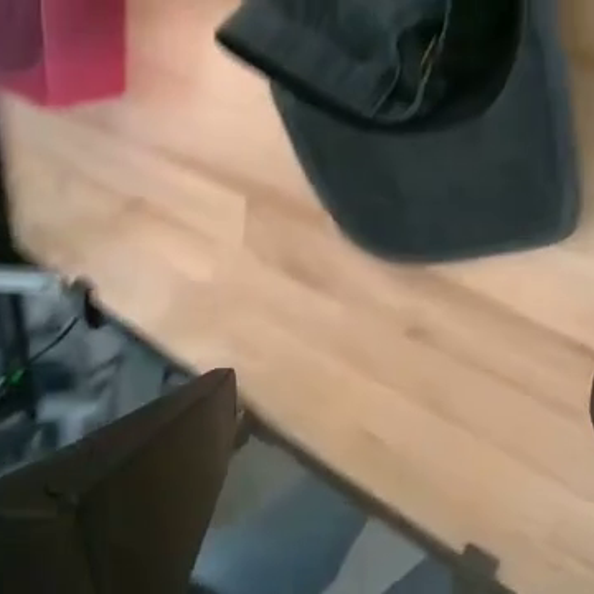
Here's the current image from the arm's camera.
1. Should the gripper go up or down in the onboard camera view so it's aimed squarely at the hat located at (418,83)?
Camera frame says up.
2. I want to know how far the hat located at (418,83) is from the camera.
Roughly 28.0 cm.
